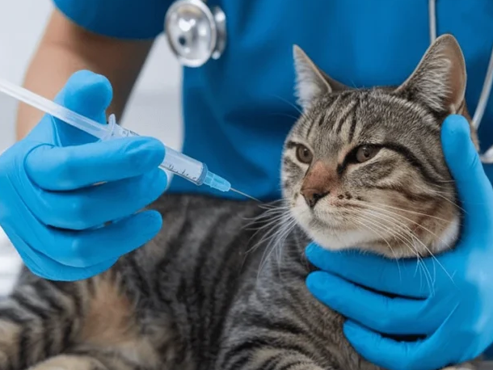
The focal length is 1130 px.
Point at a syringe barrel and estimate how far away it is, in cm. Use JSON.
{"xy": [170, 157], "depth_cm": 65.3}
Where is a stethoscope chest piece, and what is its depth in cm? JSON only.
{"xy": [195, 31], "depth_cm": 76.0}
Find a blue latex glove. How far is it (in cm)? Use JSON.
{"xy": [452, 281], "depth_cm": 68.3}
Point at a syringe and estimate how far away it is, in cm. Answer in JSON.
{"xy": [106, 132], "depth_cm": 65.2}
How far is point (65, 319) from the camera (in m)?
0.817
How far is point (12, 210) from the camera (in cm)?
65.3
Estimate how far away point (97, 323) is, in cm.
83.2
